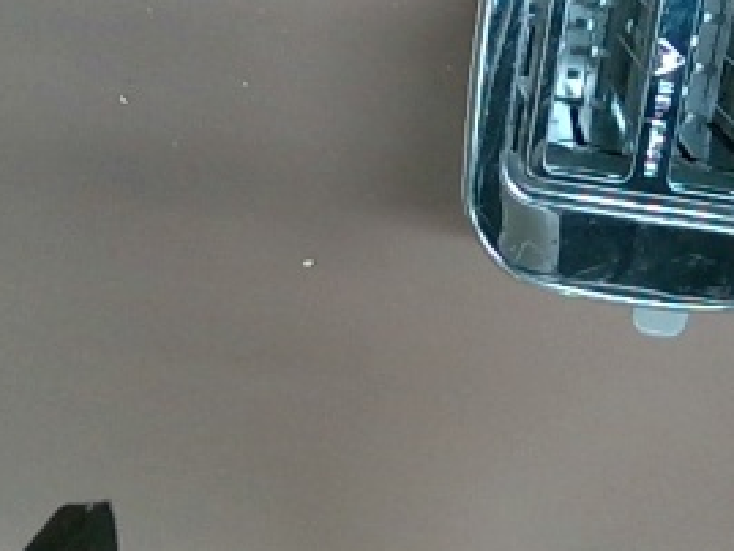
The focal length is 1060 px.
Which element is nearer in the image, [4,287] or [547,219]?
[547,219]

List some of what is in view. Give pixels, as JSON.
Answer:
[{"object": "toaster", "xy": [686, 102]}]

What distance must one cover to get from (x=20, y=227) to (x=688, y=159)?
40.4 cm

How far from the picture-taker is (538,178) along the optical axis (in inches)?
17.03

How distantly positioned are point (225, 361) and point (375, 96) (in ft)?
0.63

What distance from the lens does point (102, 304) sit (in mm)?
677

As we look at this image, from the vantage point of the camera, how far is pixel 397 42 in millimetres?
593

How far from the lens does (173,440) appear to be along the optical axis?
703 millimetres

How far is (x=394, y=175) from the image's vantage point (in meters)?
0.62

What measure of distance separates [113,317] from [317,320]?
12.6 cm

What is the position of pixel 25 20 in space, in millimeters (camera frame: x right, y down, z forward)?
(-195, -148, 621)

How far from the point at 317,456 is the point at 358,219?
0.16 meters

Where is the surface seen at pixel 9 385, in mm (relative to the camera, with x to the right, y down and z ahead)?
(-220, 66, 706)

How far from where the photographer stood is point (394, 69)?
599 mm

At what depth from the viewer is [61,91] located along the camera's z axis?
2.073 feet

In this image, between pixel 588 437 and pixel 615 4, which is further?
pixel 588 437

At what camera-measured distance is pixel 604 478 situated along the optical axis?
26.29 inches

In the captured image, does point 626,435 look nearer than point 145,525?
Yes
